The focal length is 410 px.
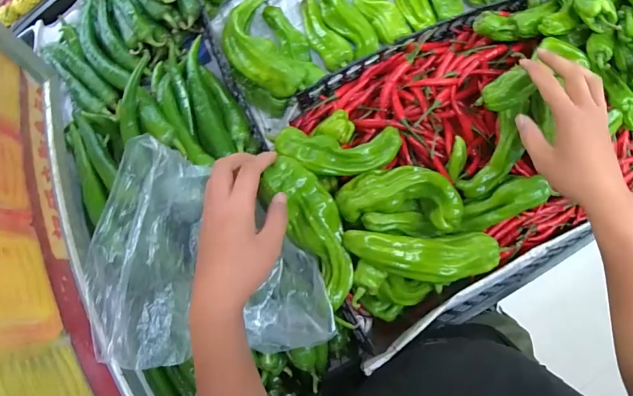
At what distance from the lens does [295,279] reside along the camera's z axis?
446mm

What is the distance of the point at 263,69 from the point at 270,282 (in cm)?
25.2

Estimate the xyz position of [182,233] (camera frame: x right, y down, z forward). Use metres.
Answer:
(-0.152, 0.036, 0.441)

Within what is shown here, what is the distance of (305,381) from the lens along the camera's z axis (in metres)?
0.54

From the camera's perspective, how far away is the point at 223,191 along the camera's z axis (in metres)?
0.38

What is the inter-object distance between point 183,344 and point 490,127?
0.44 m

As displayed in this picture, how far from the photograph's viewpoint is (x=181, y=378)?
1.510ft

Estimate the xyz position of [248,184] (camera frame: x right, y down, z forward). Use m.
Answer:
(-0.063, -0.012, 0.374)

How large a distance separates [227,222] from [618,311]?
37.7 centimetres

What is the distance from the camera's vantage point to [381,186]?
44.7 centimetres

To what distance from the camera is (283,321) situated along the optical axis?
434mm

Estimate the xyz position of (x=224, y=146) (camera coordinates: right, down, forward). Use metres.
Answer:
(-0.109, -0.059, 0.468)

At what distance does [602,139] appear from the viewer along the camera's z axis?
30.7 centimetres

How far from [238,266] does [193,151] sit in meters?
0.16

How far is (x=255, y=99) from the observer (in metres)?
0.55

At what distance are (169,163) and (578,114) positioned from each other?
1.258 ft

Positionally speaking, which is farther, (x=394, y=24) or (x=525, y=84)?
(x=394, y=24)

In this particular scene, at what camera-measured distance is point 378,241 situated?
0.42m

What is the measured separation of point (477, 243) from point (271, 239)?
0.780 feet
